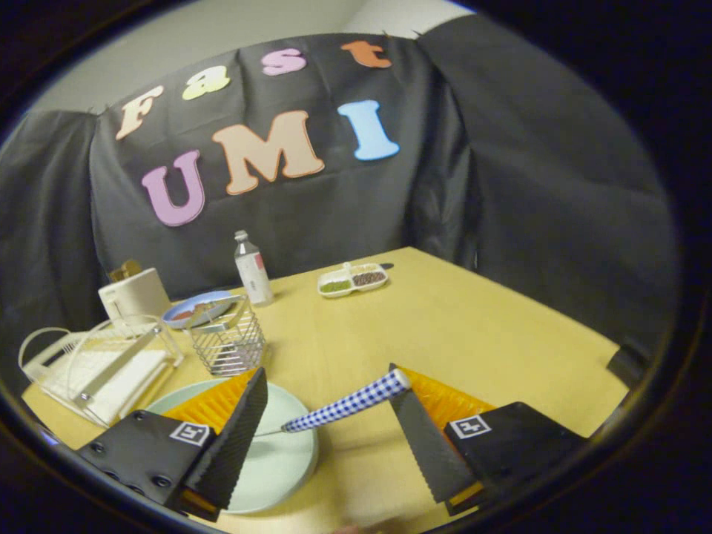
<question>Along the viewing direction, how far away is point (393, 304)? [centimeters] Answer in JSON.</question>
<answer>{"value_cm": 39.3}</answer>
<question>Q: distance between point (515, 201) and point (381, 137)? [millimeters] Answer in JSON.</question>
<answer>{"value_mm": 538}</answer>
